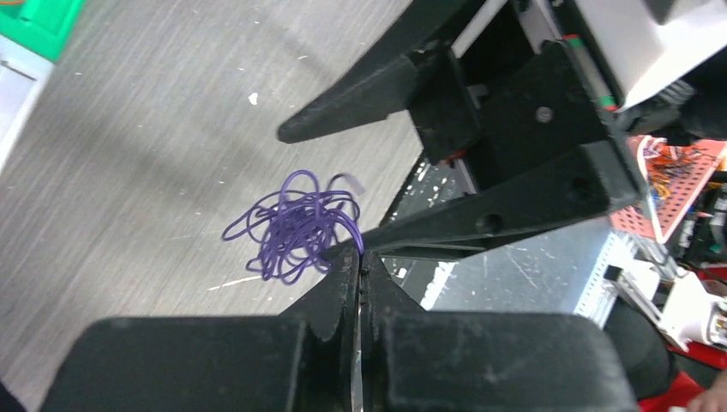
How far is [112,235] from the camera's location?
304mm

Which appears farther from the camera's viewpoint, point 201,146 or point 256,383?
point 201,146

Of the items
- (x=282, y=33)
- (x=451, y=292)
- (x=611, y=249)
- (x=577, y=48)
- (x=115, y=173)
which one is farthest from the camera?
(x=611, y=249)

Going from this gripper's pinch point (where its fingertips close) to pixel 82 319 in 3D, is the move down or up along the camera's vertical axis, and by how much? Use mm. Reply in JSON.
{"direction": "down", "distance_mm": 74}

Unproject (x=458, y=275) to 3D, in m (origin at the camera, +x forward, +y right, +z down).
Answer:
(0.513, 0.132, 0.092)

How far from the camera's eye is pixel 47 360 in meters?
0.294

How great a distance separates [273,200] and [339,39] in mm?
177

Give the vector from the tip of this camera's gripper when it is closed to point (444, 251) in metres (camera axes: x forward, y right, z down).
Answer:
(0.046, 0.045, 0.005)

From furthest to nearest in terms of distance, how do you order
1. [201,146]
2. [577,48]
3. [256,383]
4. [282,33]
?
[282,33], [201,146], [577,48], [256,383]

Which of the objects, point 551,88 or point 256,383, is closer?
point 256,383

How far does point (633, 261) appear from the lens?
770 mm

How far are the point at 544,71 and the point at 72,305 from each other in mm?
366

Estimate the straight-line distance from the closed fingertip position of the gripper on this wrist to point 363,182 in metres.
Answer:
0.273

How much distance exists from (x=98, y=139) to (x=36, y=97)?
1.94 inches

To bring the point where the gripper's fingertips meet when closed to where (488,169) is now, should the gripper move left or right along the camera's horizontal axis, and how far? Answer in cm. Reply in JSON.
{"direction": "right", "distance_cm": 6.4}

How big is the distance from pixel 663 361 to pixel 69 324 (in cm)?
106.1

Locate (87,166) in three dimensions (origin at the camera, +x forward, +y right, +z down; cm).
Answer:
(28.8, -21.7, -3.3)

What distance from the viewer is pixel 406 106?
8.26 inches

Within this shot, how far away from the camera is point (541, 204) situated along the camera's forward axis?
0.128 metres

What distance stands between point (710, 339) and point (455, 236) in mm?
1000

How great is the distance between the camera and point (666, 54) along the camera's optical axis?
0.360 feet

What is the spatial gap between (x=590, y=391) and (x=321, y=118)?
0.530ft

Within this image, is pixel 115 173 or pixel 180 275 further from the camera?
pixel 180 275

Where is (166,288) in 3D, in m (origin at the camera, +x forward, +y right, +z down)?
(0.331, -0.177, 0.072)

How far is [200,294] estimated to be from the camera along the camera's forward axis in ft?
1.137

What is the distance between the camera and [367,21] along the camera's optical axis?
39.1cm

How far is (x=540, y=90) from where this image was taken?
0.135 m
